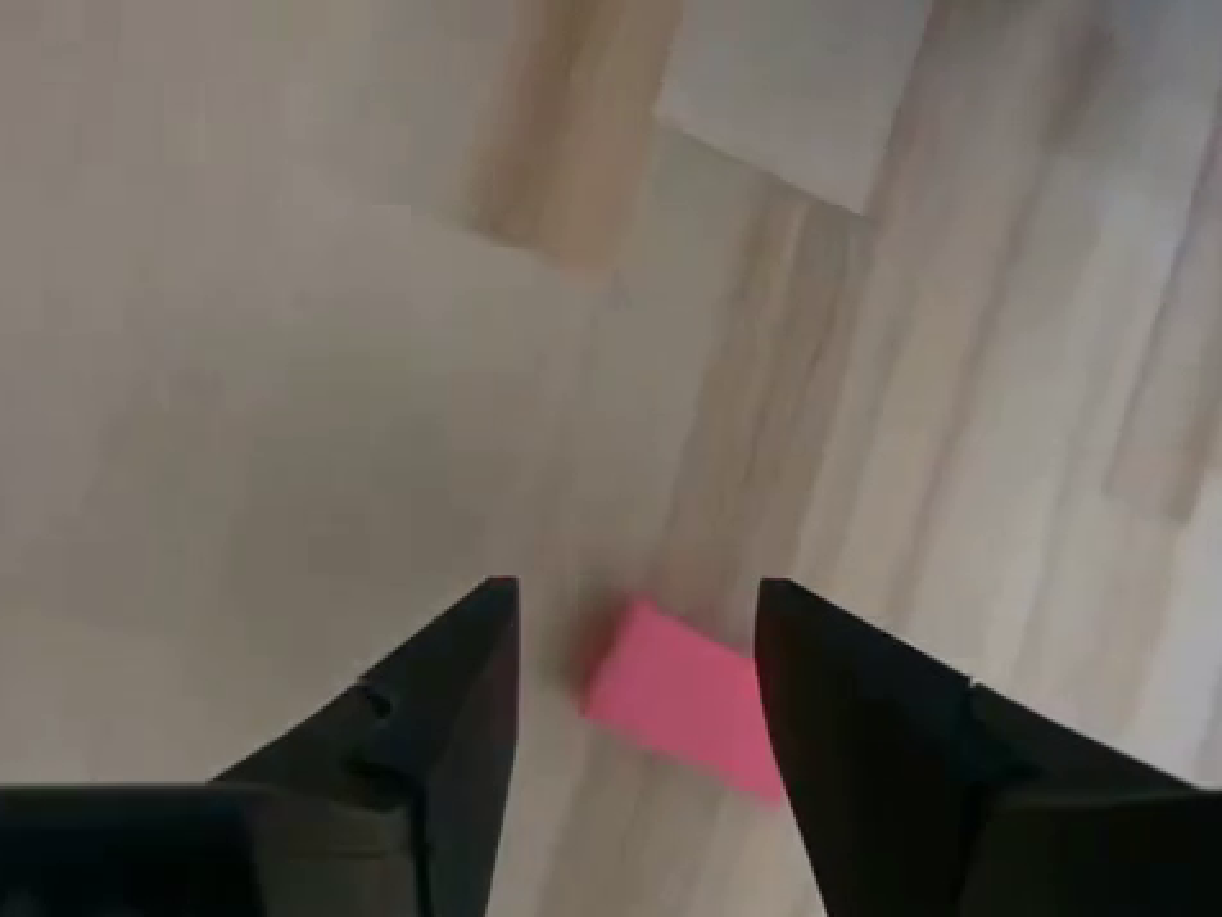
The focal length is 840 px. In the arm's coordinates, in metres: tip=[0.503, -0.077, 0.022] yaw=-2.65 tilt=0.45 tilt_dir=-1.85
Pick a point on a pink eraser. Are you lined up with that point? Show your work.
Pink eraser: at (673, 697)
Where the gripper would land: (594, 584)
Error right in the picture ≈ 0.015 m
Error up in the picture ≈ -0.019 m
Picture right, in the arm's axes = (cos(yaw), sin(yaw)) = (cos(-2.65), sin(-2.65)) = (-0.882, -0.472)
Picture up, in the arm's axes = (-sin(yaw), cos(yaw)) = (0.472, -0.882)
Move = error right × picture right + error up × picture up = 0.015 × (-0.882, -0.472) + (-0.019) × (0.472, -0.882) = (-0.022, 0.010) m
Target = tip + move = (0.503, -0.077) + (-0.022, 0.010) = (0.481, -0.067) m
Distance to move = √((-0.022)² + 0.010²) = 0.024 m
Lined up (within 0.02 m)? 0.024 ≥ 0.02, so no
